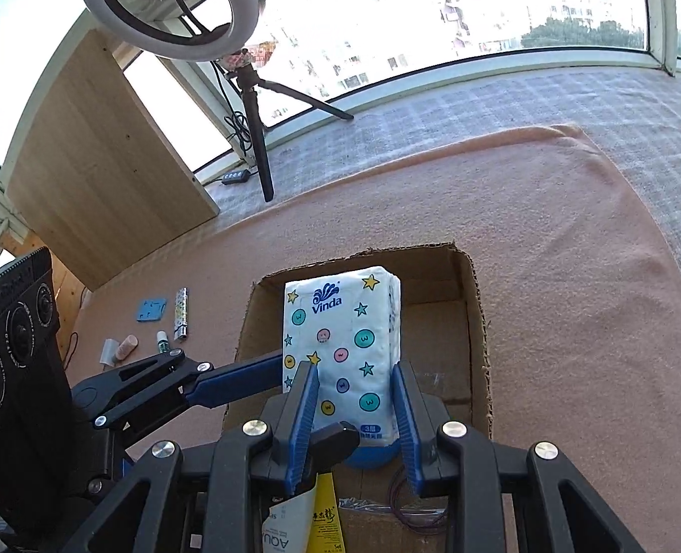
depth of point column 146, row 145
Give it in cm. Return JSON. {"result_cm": 37.9}
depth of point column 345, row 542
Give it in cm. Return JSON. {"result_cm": 16.0}
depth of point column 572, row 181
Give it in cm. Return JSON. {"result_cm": 23.2}
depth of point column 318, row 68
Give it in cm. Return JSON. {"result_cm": 43.9}
